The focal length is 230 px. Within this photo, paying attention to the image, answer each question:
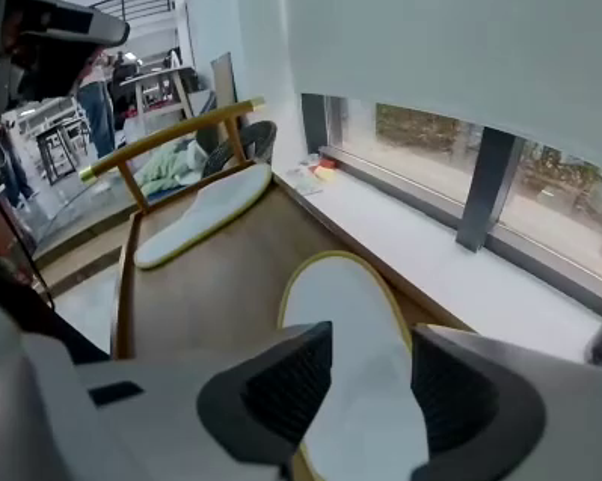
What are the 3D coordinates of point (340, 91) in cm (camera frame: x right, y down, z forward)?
(10.9, -50.9, 67.7)

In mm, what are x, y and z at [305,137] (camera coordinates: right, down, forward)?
(5, -531, 1135)

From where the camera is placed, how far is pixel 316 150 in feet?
3.903

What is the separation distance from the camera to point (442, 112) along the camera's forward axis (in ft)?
1.284

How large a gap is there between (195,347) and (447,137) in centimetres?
84.8

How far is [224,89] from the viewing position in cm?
132.8

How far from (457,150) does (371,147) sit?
1.572 ft

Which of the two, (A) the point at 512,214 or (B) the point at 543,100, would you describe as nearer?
(B) the point at 543,100

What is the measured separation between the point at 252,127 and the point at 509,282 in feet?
3.611

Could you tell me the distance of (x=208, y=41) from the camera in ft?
4.555

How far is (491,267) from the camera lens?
47.8 centimetres

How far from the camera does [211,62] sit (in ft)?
4.648

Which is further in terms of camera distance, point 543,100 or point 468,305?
point 468,305

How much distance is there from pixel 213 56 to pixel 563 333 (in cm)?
227.6

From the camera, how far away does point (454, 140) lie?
590 mm

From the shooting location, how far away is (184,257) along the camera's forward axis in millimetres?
331

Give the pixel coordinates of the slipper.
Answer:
(344, 324)
